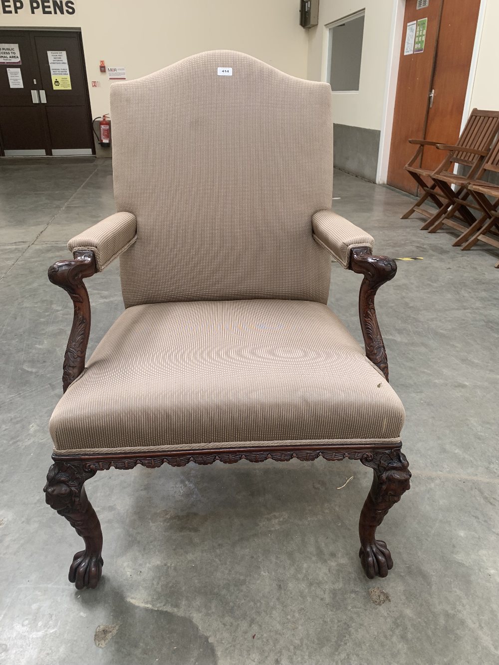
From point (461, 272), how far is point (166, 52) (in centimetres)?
712

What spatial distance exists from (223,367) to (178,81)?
870 millimetres

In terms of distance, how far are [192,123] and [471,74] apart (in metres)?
3.72

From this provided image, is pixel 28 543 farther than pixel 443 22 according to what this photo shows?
No

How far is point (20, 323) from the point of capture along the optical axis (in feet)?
7.86

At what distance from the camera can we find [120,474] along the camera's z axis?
1.45m

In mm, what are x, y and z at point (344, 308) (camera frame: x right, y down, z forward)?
(498, -128, 2547)

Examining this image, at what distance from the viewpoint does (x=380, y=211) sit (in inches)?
183

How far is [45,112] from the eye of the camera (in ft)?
27.7

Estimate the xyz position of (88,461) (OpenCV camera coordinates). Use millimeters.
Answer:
(-317, 254, 958)

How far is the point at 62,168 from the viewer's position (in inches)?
293

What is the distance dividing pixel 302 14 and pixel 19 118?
16.8ft

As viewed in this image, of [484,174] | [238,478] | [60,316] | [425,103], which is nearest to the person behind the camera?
[238,478]

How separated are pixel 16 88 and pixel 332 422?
372 inches

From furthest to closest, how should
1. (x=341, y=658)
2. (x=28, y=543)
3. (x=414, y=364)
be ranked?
(x=414, y=364) → (x=28, y=543) → (x=341, y=658)

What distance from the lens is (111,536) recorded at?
1222 mm

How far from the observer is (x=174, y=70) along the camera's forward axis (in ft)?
4.47

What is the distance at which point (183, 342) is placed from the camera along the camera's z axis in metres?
1.12

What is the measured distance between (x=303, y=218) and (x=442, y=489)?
87cm

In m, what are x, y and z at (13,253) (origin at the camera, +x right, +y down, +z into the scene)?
(-1.69, -0.56, 3.48)

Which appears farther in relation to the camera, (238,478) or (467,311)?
(467,311)

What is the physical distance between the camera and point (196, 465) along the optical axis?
148 cm
